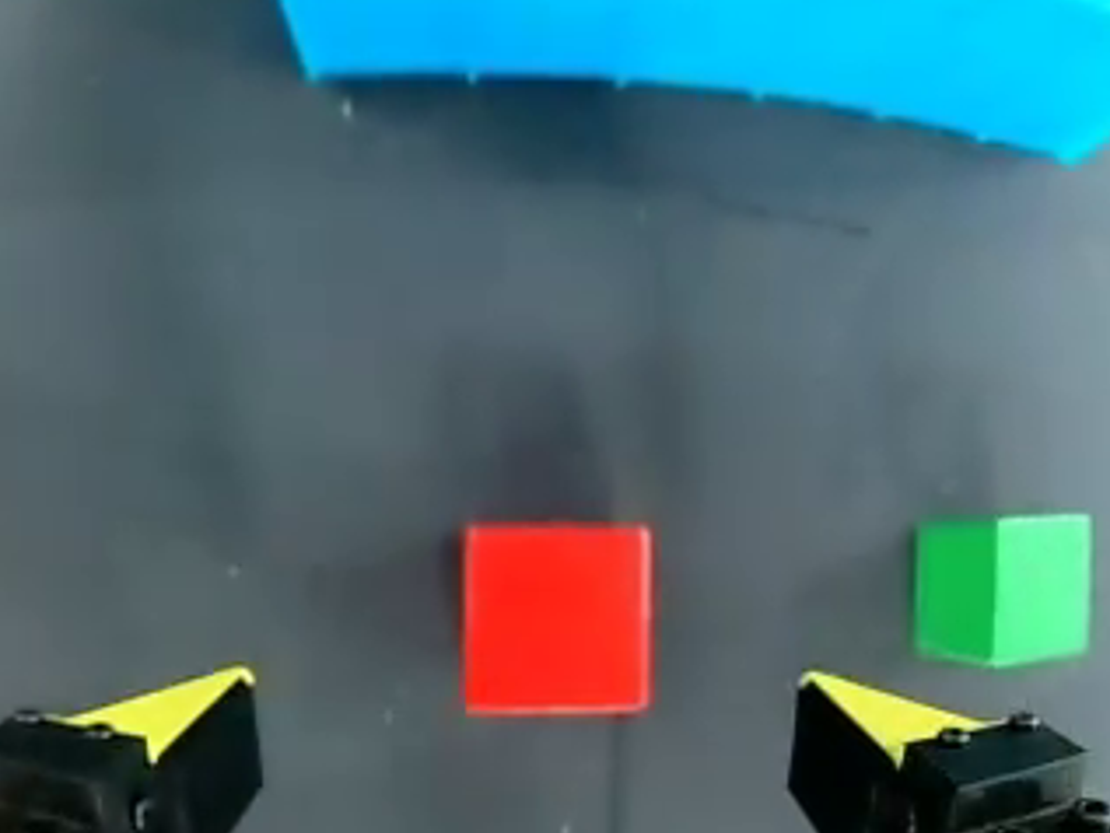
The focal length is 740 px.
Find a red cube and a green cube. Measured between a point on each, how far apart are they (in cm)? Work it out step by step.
Red cube: pixel (562, 617), depth ≈ 11.2 cm
Green cube: pixel (1010, 589), depth ≈ 11.9 cm
Difference across the image ≈ 8.9 cm
Depth difference = 11.9 − 11.2 = 0.7 cm
Straight-line distance = √(difference across the image² + depth difference²) = √(8.9² + 0.7²) = 8.9 cm
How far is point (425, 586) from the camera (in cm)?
13.9
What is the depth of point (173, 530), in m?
0.136
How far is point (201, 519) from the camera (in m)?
0.137
